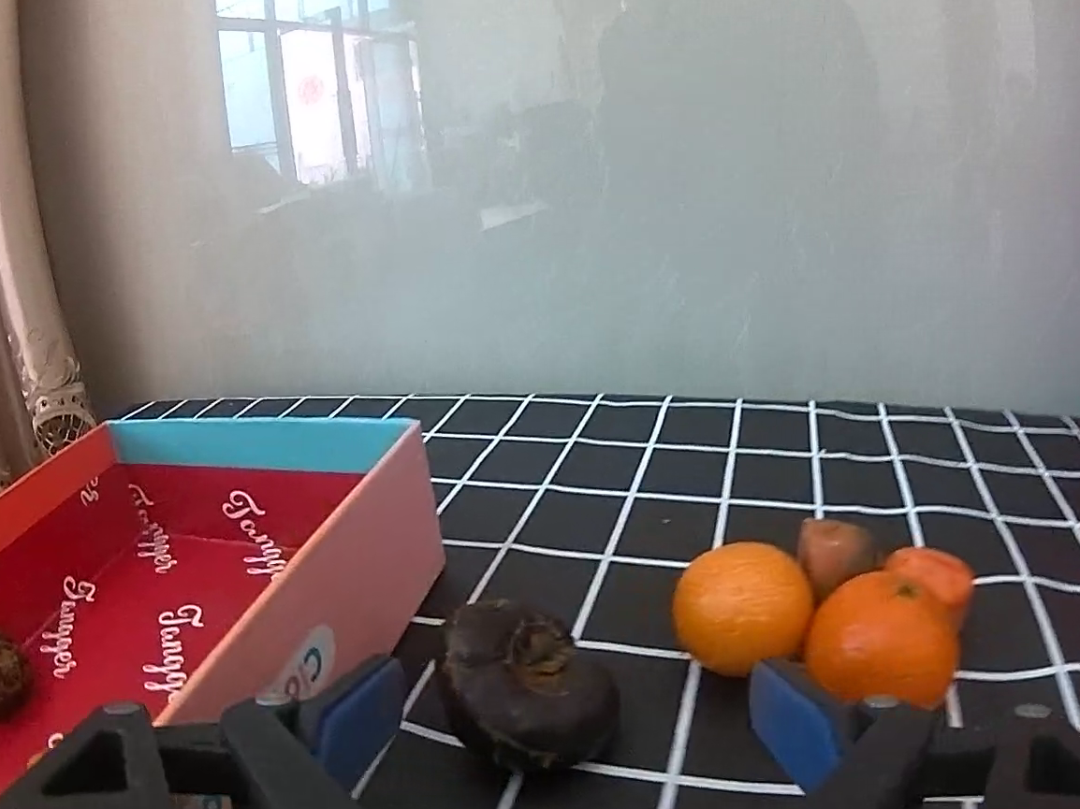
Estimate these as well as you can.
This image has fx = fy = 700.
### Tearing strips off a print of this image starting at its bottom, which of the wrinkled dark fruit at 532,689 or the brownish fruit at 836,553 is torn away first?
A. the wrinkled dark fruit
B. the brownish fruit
A

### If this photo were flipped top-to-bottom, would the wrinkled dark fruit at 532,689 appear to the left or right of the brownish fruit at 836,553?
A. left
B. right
A

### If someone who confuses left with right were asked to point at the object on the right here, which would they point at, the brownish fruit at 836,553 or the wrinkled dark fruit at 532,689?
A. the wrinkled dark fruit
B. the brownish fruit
A

